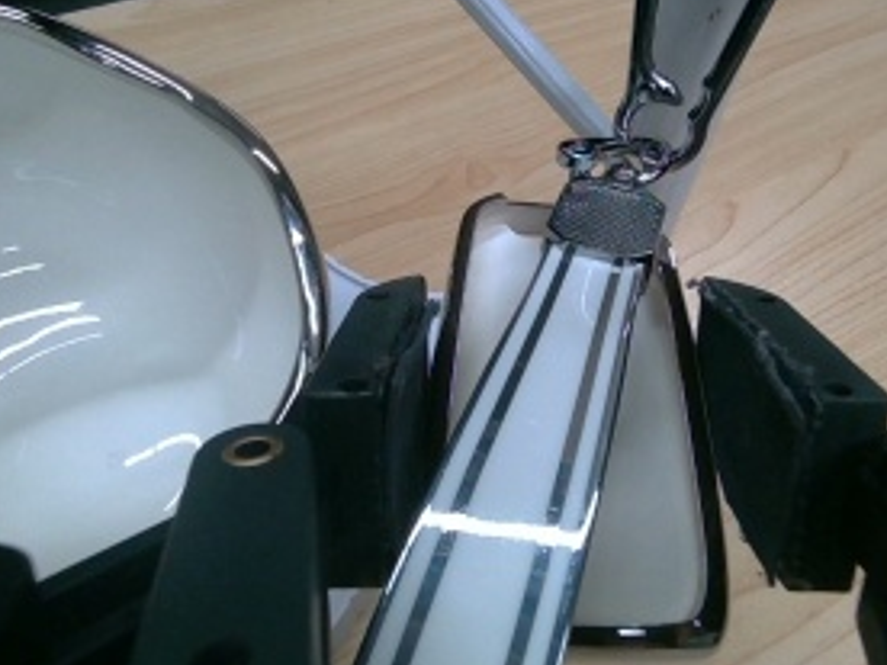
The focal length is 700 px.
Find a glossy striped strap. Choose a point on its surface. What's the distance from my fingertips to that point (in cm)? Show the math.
Where the fingertips would meet: at (554, 342), depth ≈ 11.4 cm
Glossy striped strap: at (477, 602), depth ≈ 6.2 cm
Ahead = object depth - fingertip depth = 6.2 - 11.4 = -5.2 cm
Right of the fingertips ≈ -1.1 cm
Down from the fingertips ≈ 2.0 cm
Straight-line distance = √(ahead² + right² + down²) = √((-5.2)² + (-1.1)² + 2.0²) = 5.7 cm
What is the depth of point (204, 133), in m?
0.152
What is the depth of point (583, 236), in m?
0.108
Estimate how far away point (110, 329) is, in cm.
18.2
